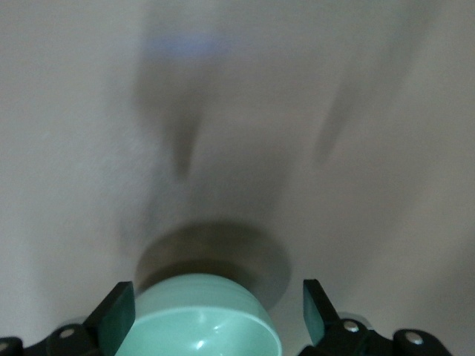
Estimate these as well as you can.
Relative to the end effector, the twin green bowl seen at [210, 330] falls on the left.
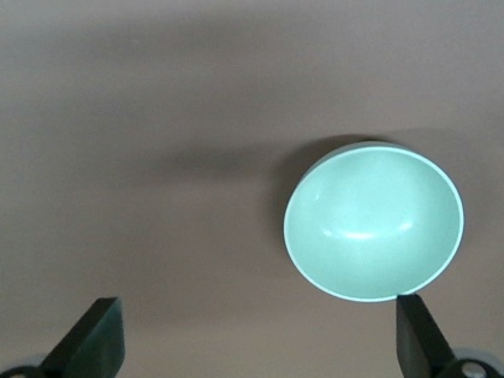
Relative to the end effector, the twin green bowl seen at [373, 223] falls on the right.
